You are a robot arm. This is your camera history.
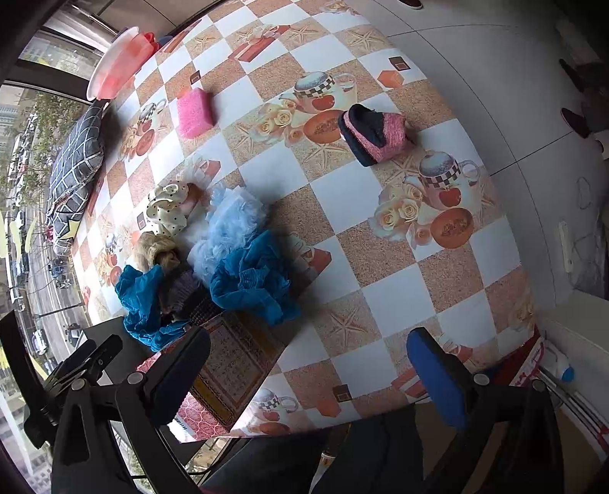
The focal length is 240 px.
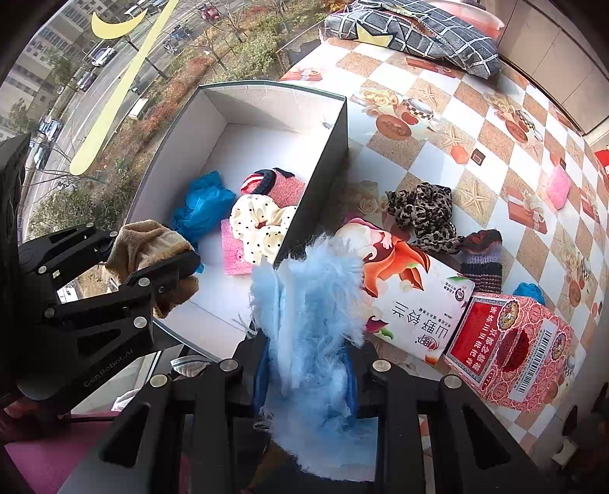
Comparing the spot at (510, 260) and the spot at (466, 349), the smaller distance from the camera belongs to the spot at (466, 349).
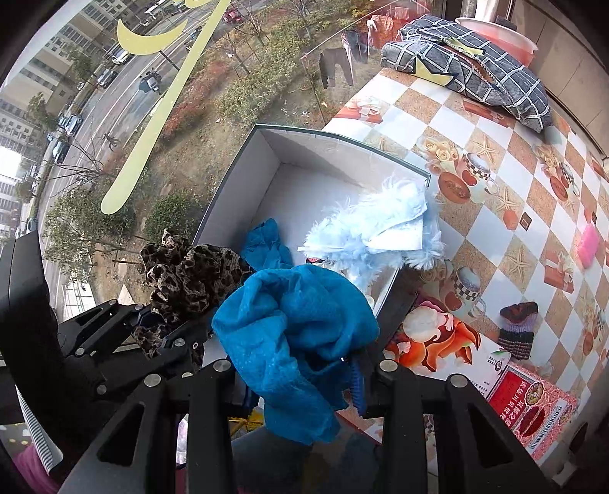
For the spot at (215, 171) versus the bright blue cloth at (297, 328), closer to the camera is the bright blue cloth at (297, 328).
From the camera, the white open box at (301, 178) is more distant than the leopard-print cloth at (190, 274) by 17.9 cm.
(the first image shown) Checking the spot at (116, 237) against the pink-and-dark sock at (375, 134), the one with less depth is the pink-and-dark sock at (375, 134).
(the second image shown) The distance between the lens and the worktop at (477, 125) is 26.1 cm.
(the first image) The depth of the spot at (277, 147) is 25.3 cm.
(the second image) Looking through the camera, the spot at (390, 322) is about 19.5 cm away.
